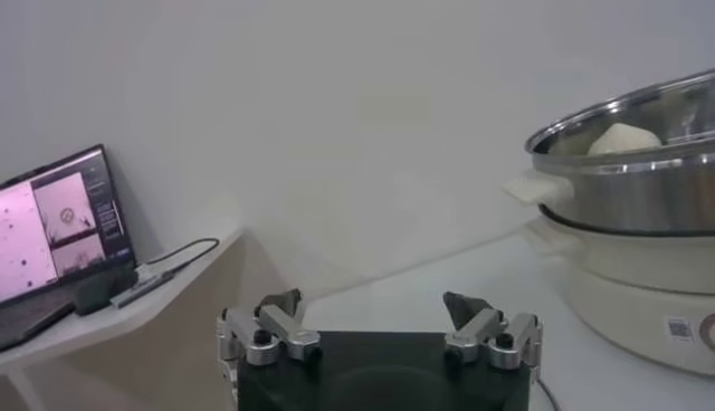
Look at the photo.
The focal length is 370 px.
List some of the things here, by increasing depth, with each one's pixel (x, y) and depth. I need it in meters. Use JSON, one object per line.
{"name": "white electric steamer pot", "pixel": [635, 230], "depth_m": 0.304}
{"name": "black laptop", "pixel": [62, 225], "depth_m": 0.722}

